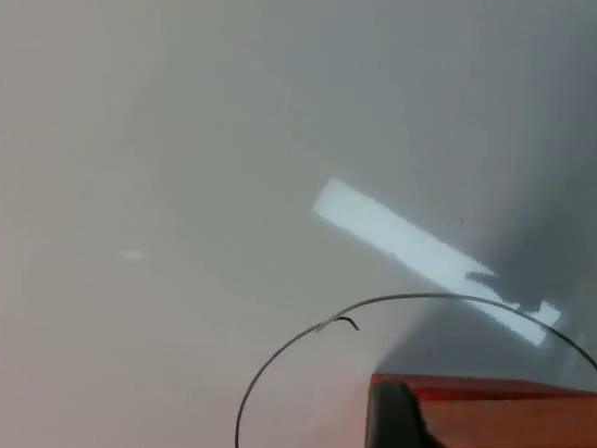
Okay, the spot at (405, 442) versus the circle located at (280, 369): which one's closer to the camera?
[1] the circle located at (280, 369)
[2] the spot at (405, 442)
2
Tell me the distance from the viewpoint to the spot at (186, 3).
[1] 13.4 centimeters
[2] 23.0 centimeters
2
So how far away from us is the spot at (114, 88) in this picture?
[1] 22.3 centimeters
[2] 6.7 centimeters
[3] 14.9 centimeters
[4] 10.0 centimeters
1
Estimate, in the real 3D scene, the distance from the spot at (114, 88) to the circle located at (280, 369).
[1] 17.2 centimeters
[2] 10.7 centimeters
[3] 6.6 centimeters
2
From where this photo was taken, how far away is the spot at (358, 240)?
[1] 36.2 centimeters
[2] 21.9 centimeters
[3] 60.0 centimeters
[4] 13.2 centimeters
2
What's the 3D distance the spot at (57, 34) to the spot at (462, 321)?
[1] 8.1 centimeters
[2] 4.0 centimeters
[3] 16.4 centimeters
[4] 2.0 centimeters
3
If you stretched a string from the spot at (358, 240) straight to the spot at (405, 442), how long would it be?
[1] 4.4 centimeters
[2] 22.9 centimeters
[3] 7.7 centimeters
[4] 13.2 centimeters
4
